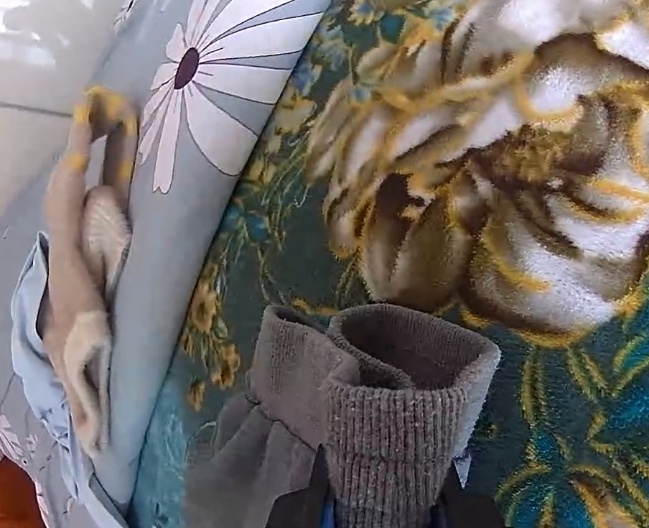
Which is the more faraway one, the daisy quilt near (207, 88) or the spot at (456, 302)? daisy quilt near (207, 88)
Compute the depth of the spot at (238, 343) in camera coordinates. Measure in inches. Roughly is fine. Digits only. 11
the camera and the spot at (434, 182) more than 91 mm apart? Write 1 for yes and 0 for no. 1
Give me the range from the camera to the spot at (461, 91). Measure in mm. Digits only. 175
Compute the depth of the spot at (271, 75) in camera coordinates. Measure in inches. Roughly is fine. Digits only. 11
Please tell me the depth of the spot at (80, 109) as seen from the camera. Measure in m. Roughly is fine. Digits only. 0.38
